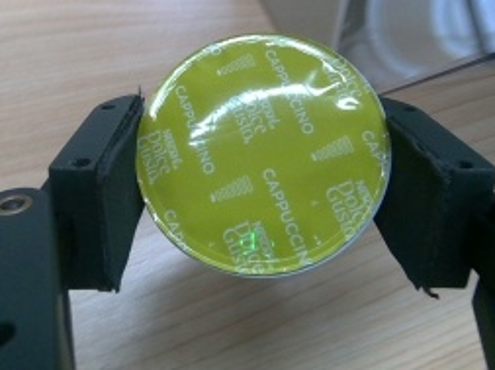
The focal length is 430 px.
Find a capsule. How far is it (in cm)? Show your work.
Position in the image: (263, 155)
Opposite edges: (137, 156), (390, 156)
Apparent span = 390 − 137 = 253 px
Physical span ≈ 5.3 cm
Distance = focal length × physical span / apparent span = 430 × 5.3 / 253 = 9.0 cm
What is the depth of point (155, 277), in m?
0.15
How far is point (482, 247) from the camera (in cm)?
7.3
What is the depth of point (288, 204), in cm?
8.4
